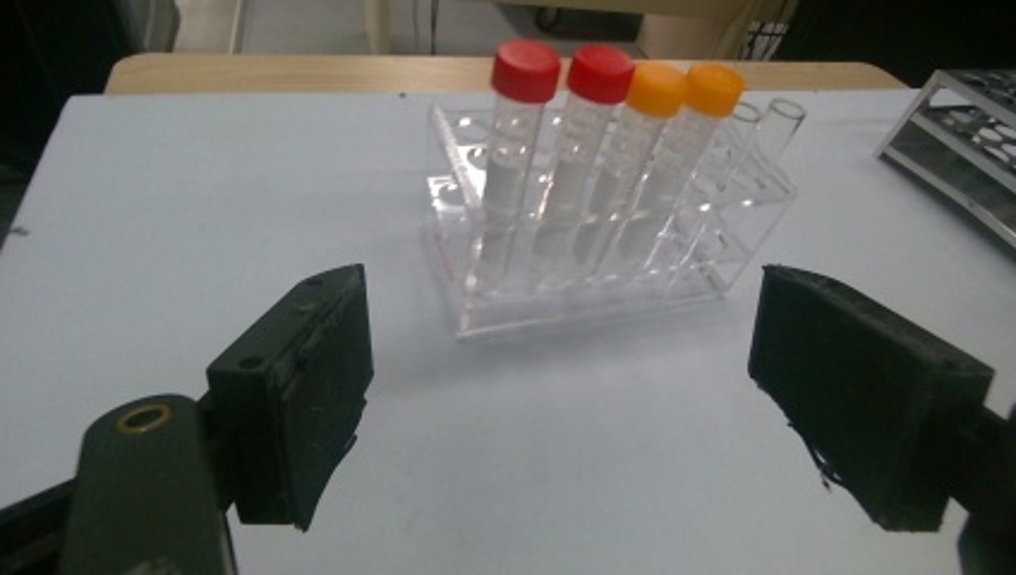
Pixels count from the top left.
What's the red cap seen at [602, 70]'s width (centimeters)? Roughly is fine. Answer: Roughly 2 cm
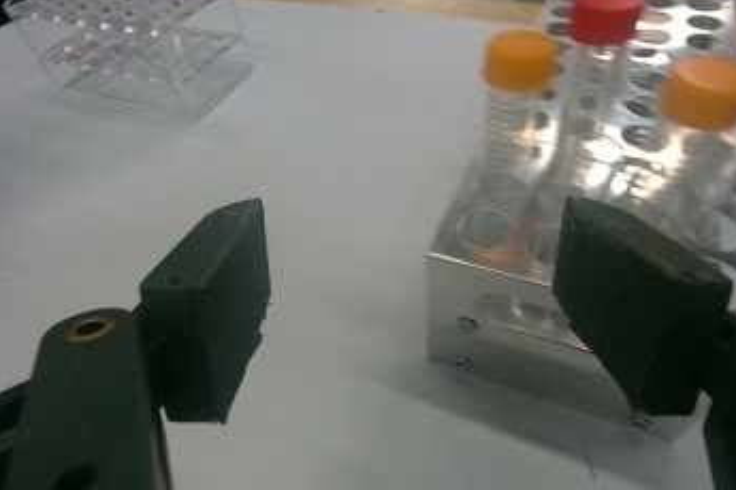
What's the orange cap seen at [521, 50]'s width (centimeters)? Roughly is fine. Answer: Roughly 2 cm
